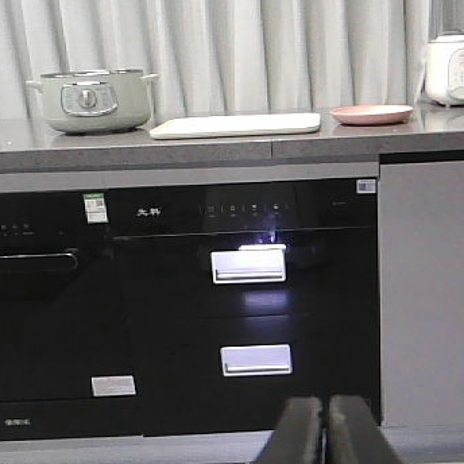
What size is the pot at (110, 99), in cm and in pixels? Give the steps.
Physical size ≈ 23.8 cm
Edge pixels: (43, 104), (148, 97)
Size in the image = √((148 − 43)² + (104 − 97)²) = 105 px
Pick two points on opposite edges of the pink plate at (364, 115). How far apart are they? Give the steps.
Physical size ≈ 17.8 cm
Edge pixels: (332, 115), (409, 115)
Size in the image = 409 − 332 = 77 px
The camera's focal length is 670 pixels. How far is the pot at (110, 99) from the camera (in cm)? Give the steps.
Distance from the camera = focal length × physical size ÷ size in the image = 670 × 23.8 ÷ 105 = 151.9 cm
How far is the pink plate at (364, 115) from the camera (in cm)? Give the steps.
Distance from the camera = focal length × physical size ÷ size in the image = 670 × 17.8 ÷ 77 = 154.9 cm
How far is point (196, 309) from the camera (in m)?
1.553
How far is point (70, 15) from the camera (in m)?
1.918
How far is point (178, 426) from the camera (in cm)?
166.8
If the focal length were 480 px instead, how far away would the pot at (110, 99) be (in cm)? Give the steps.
Distance from the camera = focal length × physical size ÷ size in the image = 480 × 23.8 ÷ 105 = 108.8 cm
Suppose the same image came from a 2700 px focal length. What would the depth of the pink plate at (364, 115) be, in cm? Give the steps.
Distance from the camera = focal length × physical size ÷ size in the image = 2700 × 17.8 ÷ 77 = 624.2 cm
